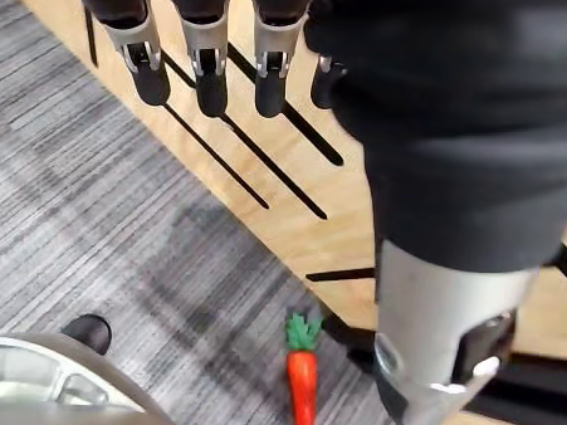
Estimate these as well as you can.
- Is it the spot at pixel x=47, y=298 or the spot at pixel x=161, y=171 that's farther from the camera?
- The spot at pixel x=161, y=171.
- Is it the spot at pixel x=306, y=29 or the loose carrot at x=303, y=389 that's farther from the camera?
- The loose carrot at x=303, y=389.
- Need depth of the spot at pixel x=254, y=342 from the camera. Give it in millimetres.
- 655 mm.
- Give me the range from the camera to the spot at pixel x=115, y=175. Give it in millimetres.
- 633 mm.
